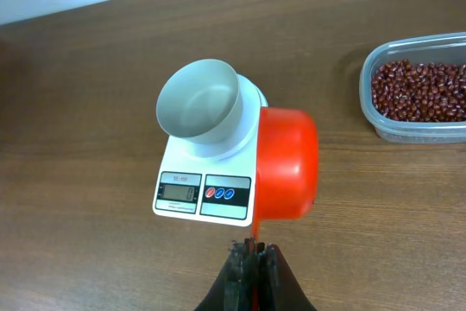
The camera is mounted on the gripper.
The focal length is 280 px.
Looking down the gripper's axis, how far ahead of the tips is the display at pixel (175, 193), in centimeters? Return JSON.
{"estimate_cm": 27}
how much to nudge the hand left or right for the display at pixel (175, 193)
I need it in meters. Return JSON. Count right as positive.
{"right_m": -0.12}
